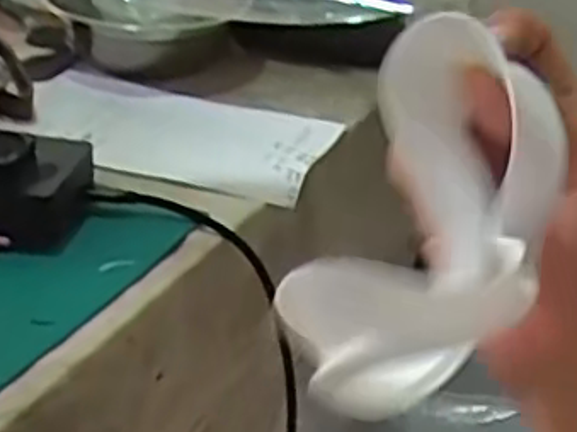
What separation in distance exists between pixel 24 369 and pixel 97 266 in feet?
0.307

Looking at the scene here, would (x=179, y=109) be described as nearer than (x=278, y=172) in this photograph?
No

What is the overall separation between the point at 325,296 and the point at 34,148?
36.5 centimetres

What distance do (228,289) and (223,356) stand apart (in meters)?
0.054

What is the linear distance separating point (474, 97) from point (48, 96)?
1.550 feet

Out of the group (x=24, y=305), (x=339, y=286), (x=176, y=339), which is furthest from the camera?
(x=176, y=339)

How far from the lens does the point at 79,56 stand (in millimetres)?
758

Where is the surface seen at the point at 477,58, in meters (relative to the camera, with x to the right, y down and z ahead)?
(0.057, -0.047, 0.289)

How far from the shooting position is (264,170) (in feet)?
2.007

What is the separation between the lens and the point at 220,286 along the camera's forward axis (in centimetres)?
57.4

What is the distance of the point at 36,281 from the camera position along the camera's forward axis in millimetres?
511

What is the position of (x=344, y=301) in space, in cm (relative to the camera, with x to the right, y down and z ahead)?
(1.4, 2.2, 24.6)

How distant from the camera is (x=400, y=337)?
248 millimetres

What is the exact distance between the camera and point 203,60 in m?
0.745

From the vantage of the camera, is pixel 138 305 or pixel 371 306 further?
pixel 138 305

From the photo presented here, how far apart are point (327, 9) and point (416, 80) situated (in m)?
0.441

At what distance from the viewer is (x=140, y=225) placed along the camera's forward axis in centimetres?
56.2

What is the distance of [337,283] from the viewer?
0.244m

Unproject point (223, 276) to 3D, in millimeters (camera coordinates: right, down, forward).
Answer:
(-38, 35, 572)

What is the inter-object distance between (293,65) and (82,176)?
272 mm

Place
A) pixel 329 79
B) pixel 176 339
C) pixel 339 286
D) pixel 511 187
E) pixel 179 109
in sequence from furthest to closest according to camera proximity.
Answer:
pixel 329 79 → pixel 179 109 → pixel 176 339 → pixel 511 187 → pixel 339 286

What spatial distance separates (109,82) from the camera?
2.434 feet

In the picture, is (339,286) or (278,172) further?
(278,172)
